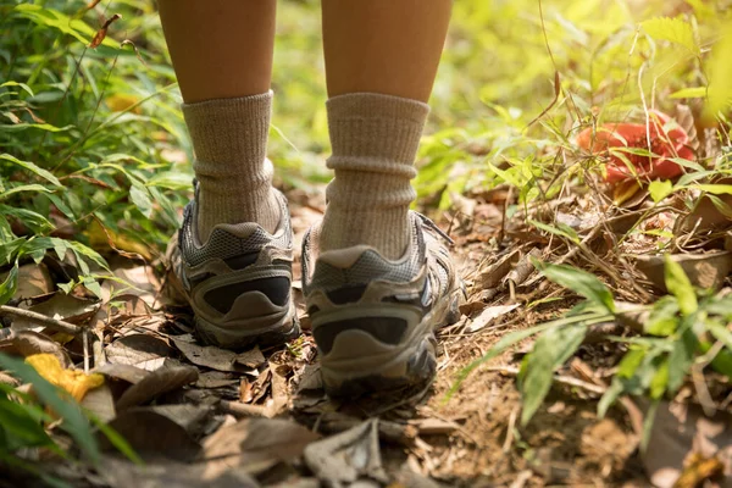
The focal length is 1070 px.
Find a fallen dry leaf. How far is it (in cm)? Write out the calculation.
Position in the image: (255, 445)
Edge pixels: (200, 455), (319, 436)
Span in pixels = sqrt((319 - 200)^2 + (455 - 436)^2) = 121 px
Actual span: about 8.0 cm
Depth = focal length * actual span / span in pixels = 1070 * 8.0 / 121 = 70.7 cm
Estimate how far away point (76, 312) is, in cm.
92.3
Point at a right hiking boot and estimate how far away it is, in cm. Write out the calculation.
Position in the image: (381, 310)
Edge pixels: (327, 391), (434, 225)
Span in pixels = sqrt((434 - 327)^2 + (391 - 225)^2) = 197 px
Actual span: about 14.3 cm
Depth = focal length * actual span / span in pixels = 1070 * 14.3 / 197 = 77.7 cm
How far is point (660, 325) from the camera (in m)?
0.700
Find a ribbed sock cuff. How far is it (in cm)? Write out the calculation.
Position in the image: (371, 171)
Edge pixels: (364, 243), (378, 94)
Span in pixels = sqrt((378 - 364)^2 + (243 - 94)^2) = 150 px
Actual span: about 11.1 cm
Depth = focal length * actual span / span in pixels = 1070 * 11.1 / 150 = 79.2 cm
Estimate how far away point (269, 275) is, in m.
0.888
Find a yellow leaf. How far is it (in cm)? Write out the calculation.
Position in the image: (65, 376)
Edge pixels: (26, 358), (100, 386)
Span in pixels = sqrt((100 - 26)^2 + (386 - 358)^2) = 79 px
Actual span: about 5.6 cm
Depth = focal length * actual span / span in pixels = 1070 * 5.6 / 79 = 75.8 cm
